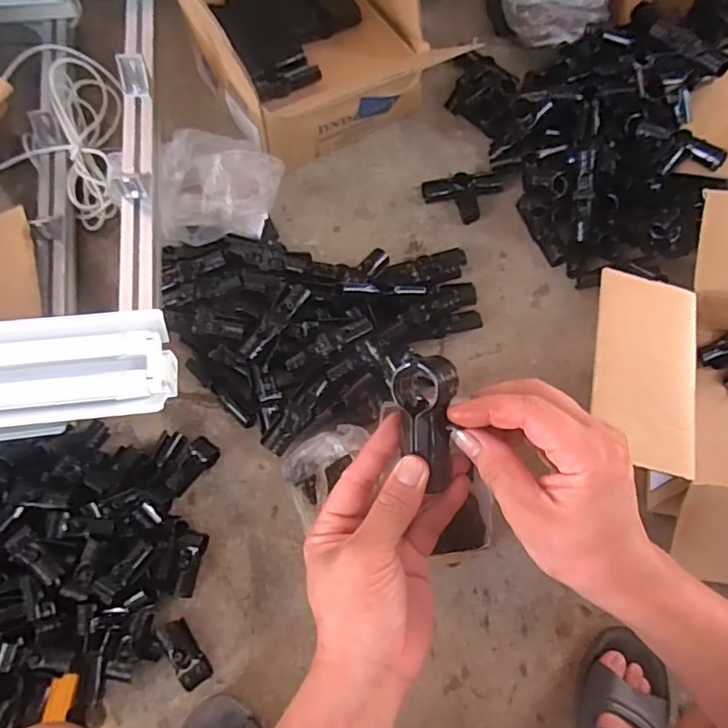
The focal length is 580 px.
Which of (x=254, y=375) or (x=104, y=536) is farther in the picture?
(x=254, y=375)

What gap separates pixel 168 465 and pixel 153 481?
2.8 cm

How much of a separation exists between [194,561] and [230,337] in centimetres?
31.1

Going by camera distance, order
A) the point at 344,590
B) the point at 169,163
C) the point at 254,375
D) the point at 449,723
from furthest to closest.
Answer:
the point at 169,163, the point at 254,375, the point at 449,723, the point at 344,590

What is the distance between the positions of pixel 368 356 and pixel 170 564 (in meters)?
0.380

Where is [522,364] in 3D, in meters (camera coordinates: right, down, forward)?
(0.244, 0.005, 0.888)

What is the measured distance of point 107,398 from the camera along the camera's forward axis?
2.145 ft

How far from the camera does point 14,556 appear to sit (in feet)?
2.240

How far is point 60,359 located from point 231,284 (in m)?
0.295

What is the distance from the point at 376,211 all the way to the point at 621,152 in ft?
1.303

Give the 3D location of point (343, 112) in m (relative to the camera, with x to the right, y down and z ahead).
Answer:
(-0.031, -0.399, 0.980)

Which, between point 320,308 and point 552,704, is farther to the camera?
point 320,308

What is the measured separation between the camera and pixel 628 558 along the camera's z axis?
0.308 metres

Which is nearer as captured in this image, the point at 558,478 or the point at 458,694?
the point at 558,478

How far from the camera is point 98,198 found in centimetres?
98.8

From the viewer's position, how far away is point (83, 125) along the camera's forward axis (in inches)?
42.80

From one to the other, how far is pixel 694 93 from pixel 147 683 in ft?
3.902

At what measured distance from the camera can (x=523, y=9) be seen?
1.141 meters

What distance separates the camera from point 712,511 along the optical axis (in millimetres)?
665

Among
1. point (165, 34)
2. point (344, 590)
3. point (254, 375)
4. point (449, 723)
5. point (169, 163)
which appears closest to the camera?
point (344, 590)

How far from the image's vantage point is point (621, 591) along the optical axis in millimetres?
310

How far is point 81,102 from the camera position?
109.0cm

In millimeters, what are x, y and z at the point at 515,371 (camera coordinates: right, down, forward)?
(233, 16, 886)
